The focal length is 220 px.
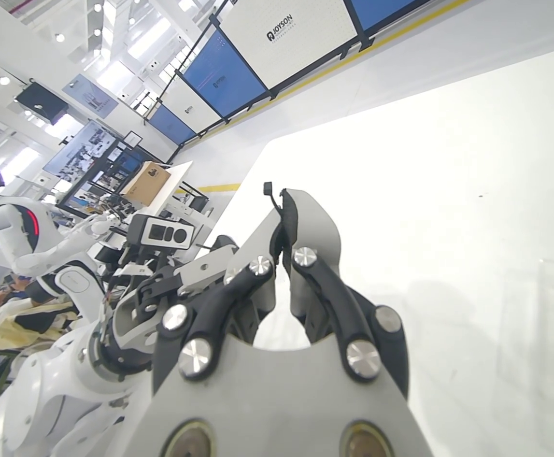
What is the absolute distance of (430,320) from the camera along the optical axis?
0.21 metres

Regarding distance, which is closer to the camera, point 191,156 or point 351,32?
point 351,32

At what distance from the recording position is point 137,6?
386.5cm

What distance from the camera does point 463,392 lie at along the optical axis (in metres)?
0.18

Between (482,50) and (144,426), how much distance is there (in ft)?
6.23

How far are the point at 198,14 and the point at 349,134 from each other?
5388 millimetres

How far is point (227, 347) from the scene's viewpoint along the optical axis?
70 mm

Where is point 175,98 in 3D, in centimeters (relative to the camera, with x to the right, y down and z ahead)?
(-183.8, -239.9, 389.5)

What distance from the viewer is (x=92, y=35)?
4019 mm

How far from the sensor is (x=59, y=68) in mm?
3607

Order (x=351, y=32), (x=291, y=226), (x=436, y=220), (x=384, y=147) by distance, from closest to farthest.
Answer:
(x=291, y=226) → (x=436, y=220) → (x=384, y=147) → (x=351, y=32)

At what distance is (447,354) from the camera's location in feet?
0.63

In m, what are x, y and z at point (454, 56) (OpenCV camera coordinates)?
(1.132, -1.091, 1.139)

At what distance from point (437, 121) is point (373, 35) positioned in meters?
2.40

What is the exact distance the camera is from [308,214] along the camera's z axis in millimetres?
104

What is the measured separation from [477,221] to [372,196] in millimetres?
135

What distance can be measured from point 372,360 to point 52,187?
18.555 ft

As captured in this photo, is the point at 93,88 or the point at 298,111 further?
the point at 93,88

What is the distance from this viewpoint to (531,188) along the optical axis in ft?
0.62

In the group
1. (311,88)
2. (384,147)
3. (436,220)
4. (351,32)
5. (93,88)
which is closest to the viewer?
(436,220)

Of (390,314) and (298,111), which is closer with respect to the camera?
(390,314)

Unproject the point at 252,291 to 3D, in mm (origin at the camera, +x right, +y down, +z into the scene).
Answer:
(-8, 22, 83)

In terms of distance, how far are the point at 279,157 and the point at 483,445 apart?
57.5cm
